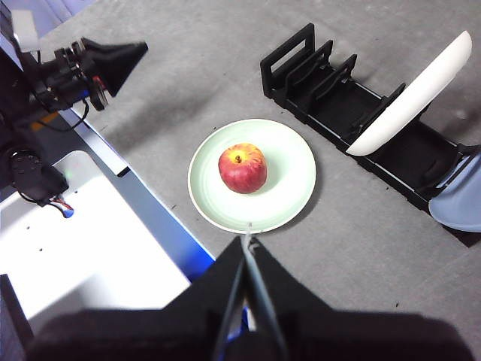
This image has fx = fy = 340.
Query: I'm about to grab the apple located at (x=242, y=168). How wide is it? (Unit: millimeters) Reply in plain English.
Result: The apple located at (x=242, y=168) is roughly 67 mm across.
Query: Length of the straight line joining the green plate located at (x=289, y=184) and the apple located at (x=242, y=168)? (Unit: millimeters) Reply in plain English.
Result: The green plate located at (x=289, y=184) and the apple located at (x=242, y=168) sit about 92 mm from each other.
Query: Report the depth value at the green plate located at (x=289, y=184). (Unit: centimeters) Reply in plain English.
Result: The depth of the green plate located at (x=289, y=184) is 52.7 cm.
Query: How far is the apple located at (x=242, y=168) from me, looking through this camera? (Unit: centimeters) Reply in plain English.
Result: The z-distance from the camera to the apple located at (x=242, y=168) is 47.7 cm.
